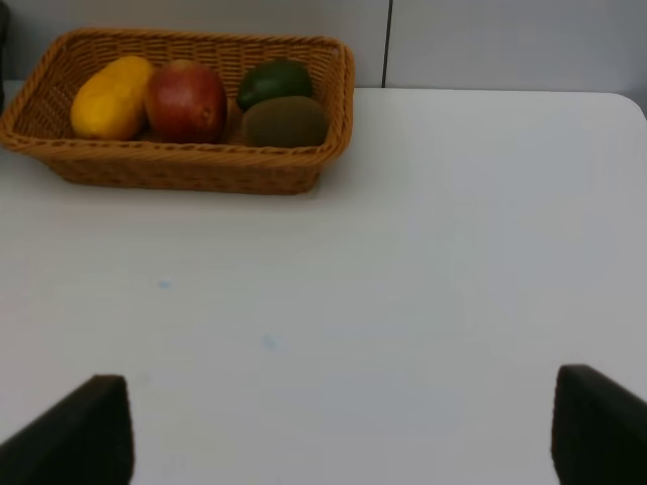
pixel column 352, row 205 depth estimate:
54.4 cm
depth of the orange basket @ column 182, row 168:
51.6 cm
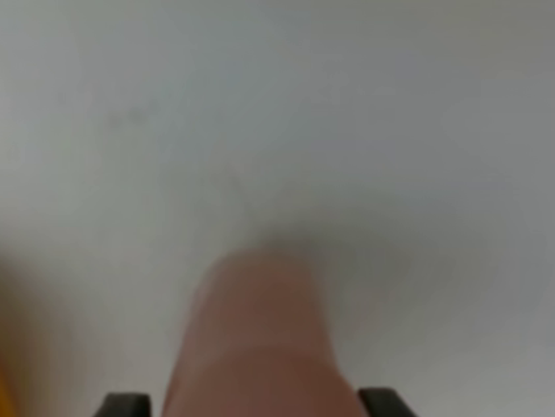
pixel column 489, row 247 depth estimate:
19.6 cm
depth of pixel column 350, row 403:
10.1 cm
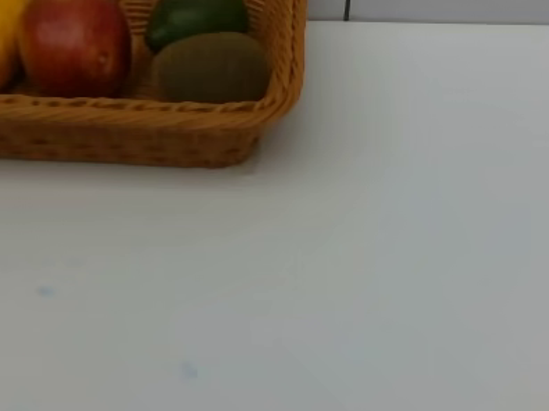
the light basket @ column 70, row 129 depth estimate:
51.5 cm
depth of pixel column 252, row 92:
53.6 cm
